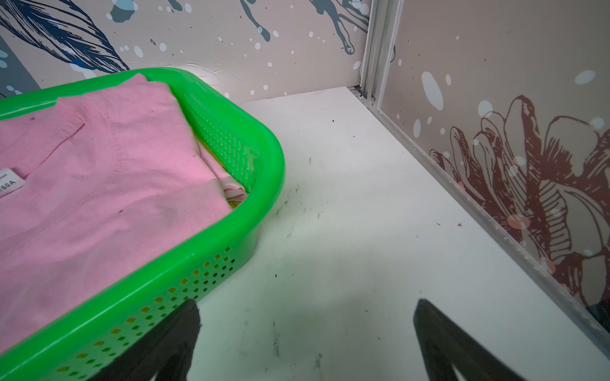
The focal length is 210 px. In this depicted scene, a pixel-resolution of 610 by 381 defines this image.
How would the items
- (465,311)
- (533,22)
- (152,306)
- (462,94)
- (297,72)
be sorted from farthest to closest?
(297,72), (462,94), (533,22), (465,311), (152,306)

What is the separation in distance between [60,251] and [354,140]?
340 millimetres

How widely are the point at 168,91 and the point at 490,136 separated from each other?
417 millimetres

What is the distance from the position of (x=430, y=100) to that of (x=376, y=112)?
0.095 m

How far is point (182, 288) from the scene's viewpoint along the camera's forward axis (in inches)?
5.78

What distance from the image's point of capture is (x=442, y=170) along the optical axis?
350 millimetres

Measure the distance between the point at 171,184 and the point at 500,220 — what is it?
39.9 cm

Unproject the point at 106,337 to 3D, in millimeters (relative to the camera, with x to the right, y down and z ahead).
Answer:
(-117, 82, 126)

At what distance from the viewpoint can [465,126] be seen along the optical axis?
0.977 feet

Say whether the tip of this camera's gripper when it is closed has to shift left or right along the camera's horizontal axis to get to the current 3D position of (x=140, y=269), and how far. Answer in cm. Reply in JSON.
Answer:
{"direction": "left", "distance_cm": 9.6}

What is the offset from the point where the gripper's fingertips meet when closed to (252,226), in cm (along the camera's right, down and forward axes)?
(-3.8, -2.6, 5.4)

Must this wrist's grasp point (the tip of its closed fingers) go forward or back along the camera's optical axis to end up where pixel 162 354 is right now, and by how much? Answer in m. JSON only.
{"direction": "back", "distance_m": 0.022}

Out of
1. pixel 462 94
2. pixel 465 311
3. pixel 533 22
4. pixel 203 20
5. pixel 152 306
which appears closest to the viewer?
pixel 152 306

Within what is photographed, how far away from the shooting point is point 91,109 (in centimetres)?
25.3

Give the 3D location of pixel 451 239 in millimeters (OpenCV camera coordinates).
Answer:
(149, 48, 217)

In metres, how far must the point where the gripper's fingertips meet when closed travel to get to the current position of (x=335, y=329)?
0.089

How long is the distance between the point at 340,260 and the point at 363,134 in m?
0.208

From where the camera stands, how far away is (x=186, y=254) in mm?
130

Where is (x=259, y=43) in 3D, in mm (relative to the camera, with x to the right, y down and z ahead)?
(-86, -253, 399)

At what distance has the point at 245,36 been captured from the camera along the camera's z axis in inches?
15.18

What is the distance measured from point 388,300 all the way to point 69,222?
293 mm

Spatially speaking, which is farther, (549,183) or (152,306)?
(549,183)

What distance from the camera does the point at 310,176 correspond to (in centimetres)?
27.5

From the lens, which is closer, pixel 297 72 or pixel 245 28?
pixel 245 28

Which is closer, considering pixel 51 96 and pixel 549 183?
pixel 549 183

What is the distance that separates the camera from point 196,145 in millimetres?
250

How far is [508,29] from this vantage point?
0.749 feet
